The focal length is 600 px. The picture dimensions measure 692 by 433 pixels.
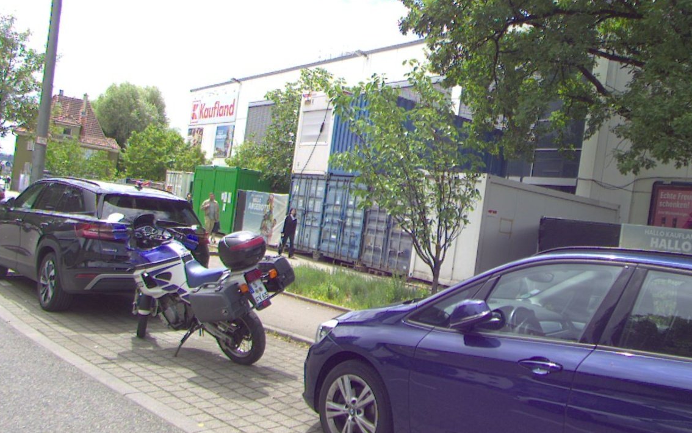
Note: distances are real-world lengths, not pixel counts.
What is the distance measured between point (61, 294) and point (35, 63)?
44.6 ft

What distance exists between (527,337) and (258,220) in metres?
21.4

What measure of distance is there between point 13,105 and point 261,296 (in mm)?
15880

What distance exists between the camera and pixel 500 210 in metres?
14.7

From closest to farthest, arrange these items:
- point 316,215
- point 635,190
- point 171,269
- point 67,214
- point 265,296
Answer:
point 265,296, point 171,269, point 67,214, point 316,215, point 635,190

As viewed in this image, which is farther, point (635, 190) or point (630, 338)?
point (635, 190)

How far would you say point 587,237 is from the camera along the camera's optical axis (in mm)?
11313

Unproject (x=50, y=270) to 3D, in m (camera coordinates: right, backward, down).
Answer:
(-3.64, -8.05, 0.66)

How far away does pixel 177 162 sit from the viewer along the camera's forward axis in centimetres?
4024

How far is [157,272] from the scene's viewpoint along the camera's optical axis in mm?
6334

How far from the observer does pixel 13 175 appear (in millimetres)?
78285

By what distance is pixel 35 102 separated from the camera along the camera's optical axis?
59.8 feet

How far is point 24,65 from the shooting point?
1892 centimetres

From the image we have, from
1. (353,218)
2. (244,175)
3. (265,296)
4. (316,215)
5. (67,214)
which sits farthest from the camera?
(244,175)

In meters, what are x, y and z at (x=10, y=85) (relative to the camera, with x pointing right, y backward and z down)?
(-9.67, -19.16, -3.63)

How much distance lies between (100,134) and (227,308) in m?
83.2

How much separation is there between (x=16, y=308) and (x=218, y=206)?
48.2ft

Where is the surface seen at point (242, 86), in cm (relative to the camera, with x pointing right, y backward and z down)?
(-805, -5013, -996)

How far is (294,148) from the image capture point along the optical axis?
77.3 feet

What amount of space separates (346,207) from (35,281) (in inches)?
460

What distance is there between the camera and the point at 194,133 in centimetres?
5752

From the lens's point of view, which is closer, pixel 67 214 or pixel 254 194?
pixel 67 214

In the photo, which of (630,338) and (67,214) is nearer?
(630,338)
